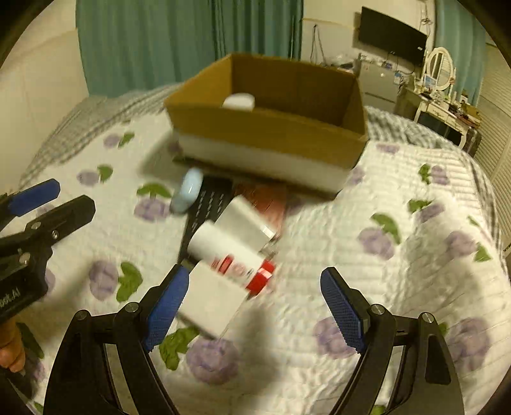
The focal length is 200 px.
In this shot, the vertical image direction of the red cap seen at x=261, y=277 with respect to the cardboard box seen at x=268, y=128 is down.
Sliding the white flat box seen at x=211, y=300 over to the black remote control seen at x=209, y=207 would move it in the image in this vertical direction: up.
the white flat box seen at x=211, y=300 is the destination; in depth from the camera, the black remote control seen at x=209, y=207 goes closer
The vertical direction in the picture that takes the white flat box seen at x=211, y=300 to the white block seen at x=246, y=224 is up.
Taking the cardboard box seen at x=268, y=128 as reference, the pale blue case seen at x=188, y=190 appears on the left side in the photo.
